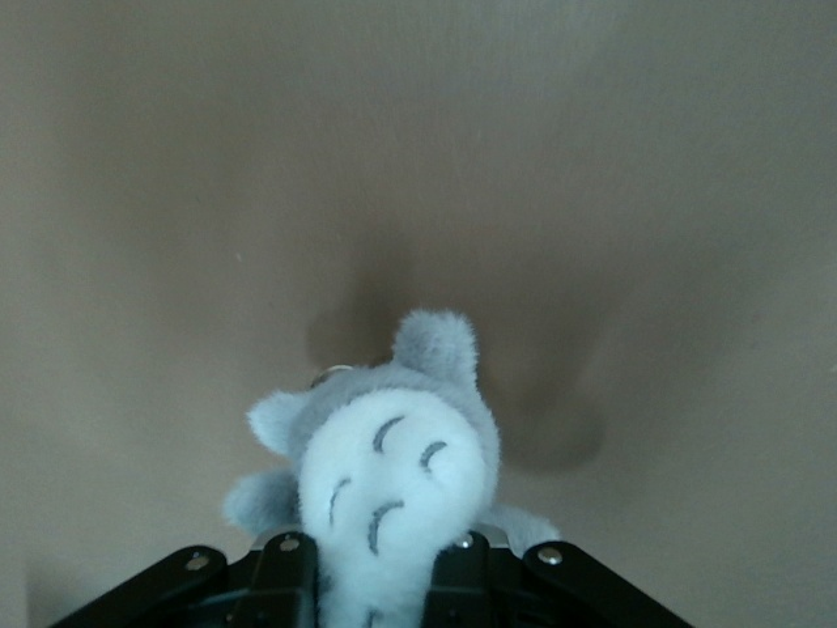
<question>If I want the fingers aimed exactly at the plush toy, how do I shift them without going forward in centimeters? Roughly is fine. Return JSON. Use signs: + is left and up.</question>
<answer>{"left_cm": 0, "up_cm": 4}</answer>
